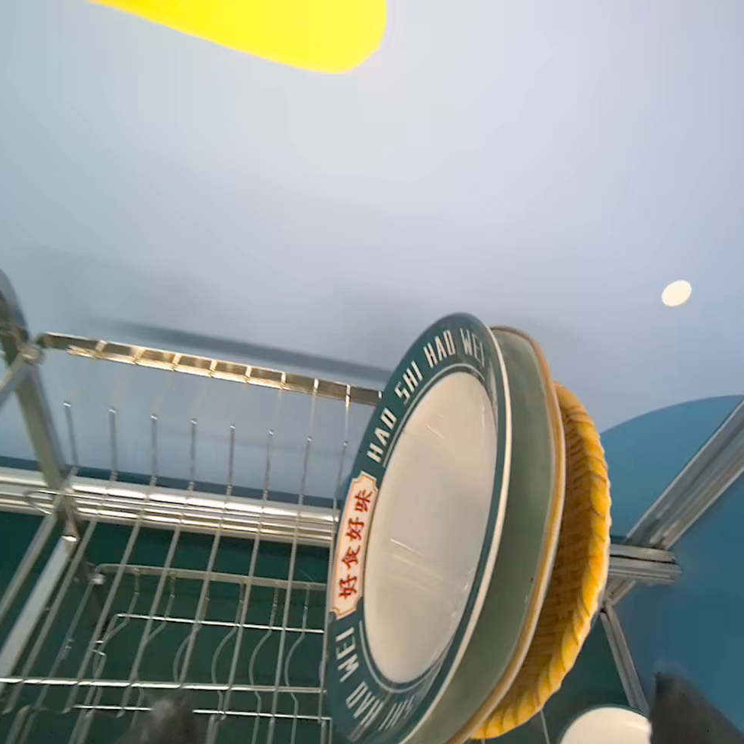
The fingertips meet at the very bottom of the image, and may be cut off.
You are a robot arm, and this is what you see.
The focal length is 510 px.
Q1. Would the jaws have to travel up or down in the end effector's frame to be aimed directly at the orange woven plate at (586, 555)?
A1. down

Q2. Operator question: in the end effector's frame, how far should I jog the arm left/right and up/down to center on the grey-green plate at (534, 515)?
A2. 4.7 centimeters to the right and 2.6 centimeters down

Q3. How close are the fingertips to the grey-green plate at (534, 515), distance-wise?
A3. ~10.4 centimeters

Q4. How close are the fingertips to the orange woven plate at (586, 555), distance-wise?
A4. ~12.7 centimeters

